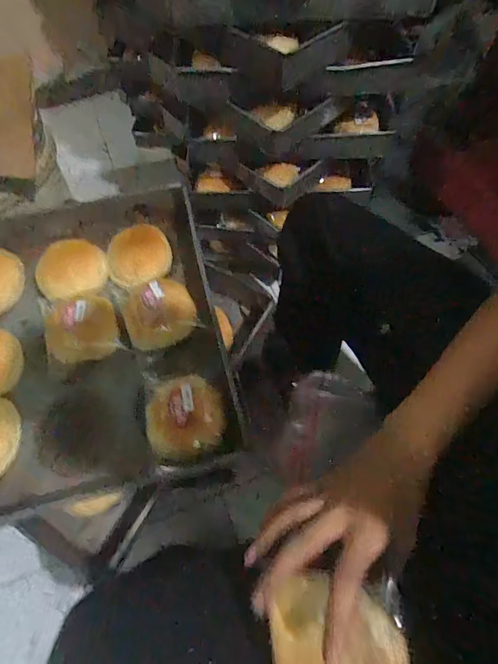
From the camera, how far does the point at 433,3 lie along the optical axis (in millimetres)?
508

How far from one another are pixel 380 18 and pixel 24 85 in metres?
0.639

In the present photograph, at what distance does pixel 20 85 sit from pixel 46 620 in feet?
3.222

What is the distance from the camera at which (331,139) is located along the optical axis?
705 millimetres

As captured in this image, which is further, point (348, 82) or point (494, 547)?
point (348, 82)

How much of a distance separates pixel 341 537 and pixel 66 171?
4.282 ft

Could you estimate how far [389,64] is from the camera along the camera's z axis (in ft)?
1.953

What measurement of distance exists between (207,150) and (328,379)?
516mm

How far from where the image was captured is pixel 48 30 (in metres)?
1.053

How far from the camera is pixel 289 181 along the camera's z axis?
0.792 m

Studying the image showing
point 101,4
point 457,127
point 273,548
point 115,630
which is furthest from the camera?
point 101,4

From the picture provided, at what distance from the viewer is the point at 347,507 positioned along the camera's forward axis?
0.326 meters

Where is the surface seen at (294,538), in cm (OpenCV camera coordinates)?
(3.3, 15.8, 32.0)

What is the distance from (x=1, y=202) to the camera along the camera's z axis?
740 millimetres

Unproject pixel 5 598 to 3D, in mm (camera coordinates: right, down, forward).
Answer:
(-452, 480, 731)

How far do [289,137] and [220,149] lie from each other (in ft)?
0.450

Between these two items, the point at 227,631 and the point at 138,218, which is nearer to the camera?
the point at 227,631

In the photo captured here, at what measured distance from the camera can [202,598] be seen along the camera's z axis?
1.353 feet

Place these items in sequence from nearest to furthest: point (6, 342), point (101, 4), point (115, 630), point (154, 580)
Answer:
1. point (115, 630)
2. point (154, 580)
3. point (6, 342)
4. point (101, 4)

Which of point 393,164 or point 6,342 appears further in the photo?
point 393,164

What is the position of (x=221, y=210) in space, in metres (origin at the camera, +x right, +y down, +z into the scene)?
(-0.067, -0.280, 0.841)

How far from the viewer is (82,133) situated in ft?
4.973

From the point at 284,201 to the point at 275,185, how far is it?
0.128 feet
